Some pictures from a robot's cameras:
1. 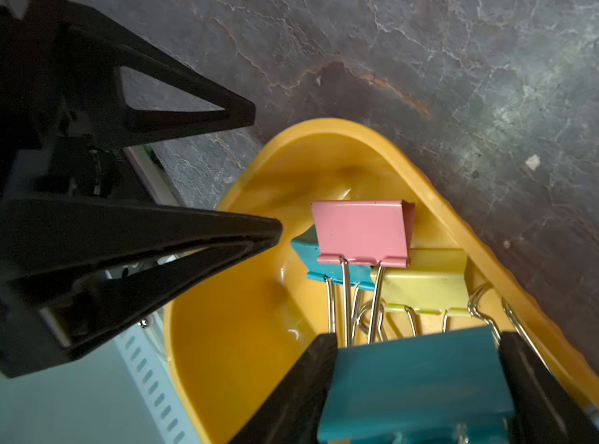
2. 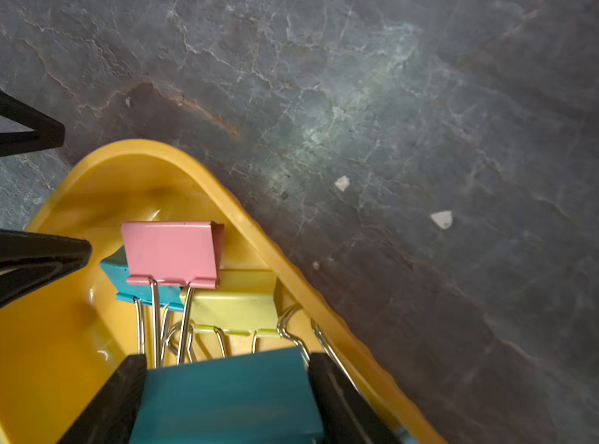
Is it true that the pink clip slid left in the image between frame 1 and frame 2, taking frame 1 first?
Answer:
yes
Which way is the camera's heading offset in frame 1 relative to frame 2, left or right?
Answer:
left
